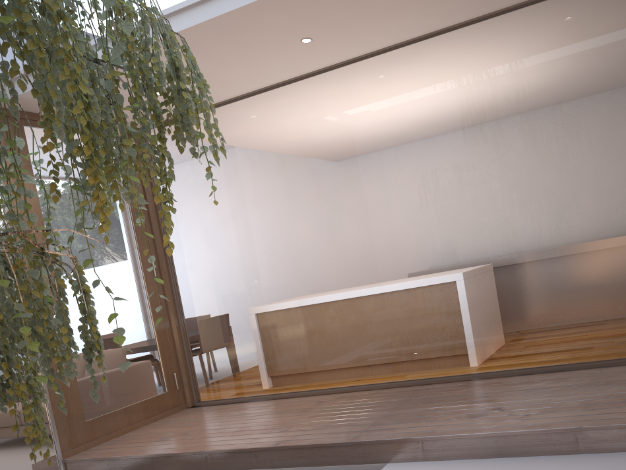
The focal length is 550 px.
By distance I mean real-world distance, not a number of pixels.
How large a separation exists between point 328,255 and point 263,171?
0.88 meters

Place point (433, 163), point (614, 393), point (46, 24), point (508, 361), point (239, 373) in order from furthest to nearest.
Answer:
1. point (239, 373)
2. point (433, 163)
3. point (508, 361)
4. point (614, 393)
5. point (46, 24)

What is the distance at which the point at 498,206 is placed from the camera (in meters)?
3.67

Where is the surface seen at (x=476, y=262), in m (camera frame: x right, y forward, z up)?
(1.12, 3.77, -0.18)

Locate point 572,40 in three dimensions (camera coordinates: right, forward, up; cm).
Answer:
(160, 337, 126)

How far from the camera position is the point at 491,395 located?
10.6 feet

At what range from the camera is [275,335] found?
15.7 feet

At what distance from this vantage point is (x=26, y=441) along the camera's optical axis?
2.07 meters

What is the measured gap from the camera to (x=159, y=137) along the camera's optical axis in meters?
1.80

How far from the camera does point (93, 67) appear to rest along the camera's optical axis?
1686 millimetres

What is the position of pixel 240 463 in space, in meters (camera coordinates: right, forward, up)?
(-0.41, 3.52, -1.39)

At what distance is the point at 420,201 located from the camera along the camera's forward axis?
4009 millimetres

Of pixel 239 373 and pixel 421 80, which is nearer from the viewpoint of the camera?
pixel 421 80

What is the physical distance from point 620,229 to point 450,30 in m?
1.81

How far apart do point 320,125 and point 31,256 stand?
2891mm

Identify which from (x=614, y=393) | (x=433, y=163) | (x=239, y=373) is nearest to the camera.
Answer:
(x=614, y=393)

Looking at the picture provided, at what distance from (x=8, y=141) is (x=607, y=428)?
2.44 m

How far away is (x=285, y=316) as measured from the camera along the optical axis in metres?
4.73

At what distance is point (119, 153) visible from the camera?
6.17 ft

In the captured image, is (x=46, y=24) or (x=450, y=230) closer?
(x=46, y=24)

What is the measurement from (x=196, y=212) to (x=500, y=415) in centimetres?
327

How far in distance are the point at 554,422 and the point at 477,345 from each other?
4.28 feet

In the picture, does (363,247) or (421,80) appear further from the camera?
(363,247)
